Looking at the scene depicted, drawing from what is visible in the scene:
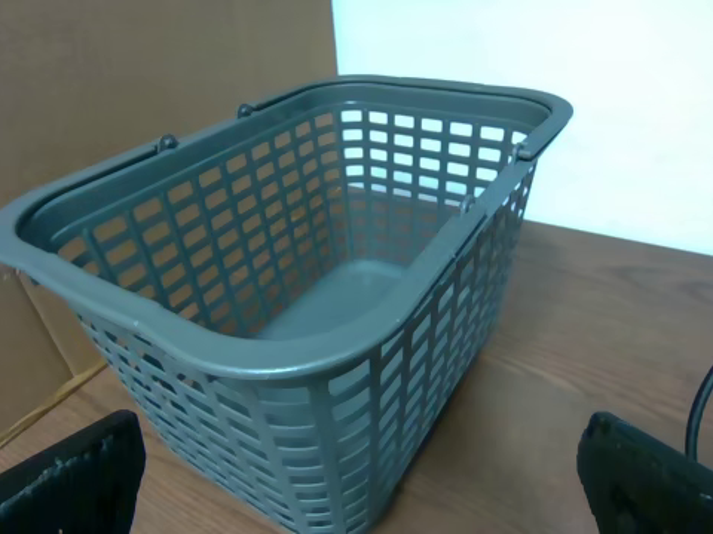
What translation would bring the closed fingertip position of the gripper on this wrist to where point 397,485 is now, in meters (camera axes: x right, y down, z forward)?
(0.038, 0.169, 0.349)

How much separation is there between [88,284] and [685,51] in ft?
2.31

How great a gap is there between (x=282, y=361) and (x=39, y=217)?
247 millimetres

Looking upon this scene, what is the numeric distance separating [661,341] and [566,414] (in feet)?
0.57

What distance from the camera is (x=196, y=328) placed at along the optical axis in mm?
213

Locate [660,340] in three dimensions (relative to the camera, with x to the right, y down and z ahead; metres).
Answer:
(0.360, 0.087, 0.567)

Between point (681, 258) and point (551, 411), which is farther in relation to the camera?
point (681, 258)

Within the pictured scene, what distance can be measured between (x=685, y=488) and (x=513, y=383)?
0.50 m

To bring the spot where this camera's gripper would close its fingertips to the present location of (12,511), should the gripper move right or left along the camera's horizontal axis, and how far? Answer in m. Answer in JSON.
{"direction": "left", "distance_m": 0.044}

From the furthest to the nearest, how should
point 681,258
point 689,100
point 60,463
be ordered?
point 681,258, point 689,100, point 60,463

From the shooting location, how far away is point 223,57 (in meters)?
0.61

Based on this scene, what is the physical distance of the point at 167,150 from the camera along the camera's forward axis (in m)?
0.42

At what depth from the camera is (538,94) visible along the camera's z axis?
47.8 centimetres

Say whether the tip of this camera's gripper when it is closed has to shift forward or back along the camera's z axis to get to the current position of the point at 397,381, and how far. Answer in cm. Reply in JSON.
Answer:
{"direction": "forward", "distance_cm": 22.3}

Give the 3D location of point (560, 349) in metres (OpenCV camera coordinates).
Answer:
(0.242, 0.098, 0.569)

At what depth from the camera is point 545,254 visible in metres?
0.73

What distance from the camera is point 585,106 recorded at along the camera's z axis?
0.68 meters

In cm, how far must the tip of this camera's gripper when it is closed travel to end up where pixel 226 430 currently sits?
22.1

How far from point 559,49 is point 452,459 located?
558 mm

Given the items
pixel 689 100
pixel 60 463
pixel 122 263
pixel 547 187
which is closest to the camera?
pixel 60 463

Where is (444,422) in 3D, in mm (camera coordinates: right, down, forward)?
(91, 160, 498)

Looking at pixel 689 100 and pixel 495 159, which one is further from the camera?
pixel 689 100

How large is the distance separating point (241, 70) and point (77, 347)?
406 mm

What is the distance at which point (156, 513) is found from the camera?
434 millimetres

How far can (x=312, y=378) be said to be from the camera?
20.2 cm

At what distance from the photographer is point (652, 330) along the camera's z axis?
1.910 feet

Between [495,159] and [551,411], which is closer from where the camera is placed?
[551,411]
